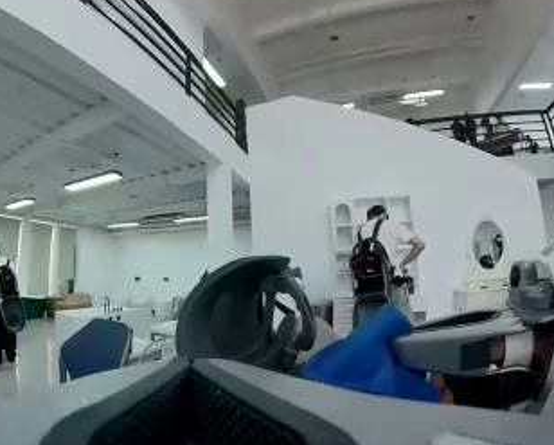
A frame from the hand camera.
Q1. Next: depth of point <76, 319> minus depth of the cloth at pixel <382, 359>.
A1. 284 centimetres

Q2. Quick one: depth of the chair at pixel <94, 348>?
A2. 96 centimetres

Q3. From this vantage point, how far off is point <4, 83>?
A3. 137 centimetres

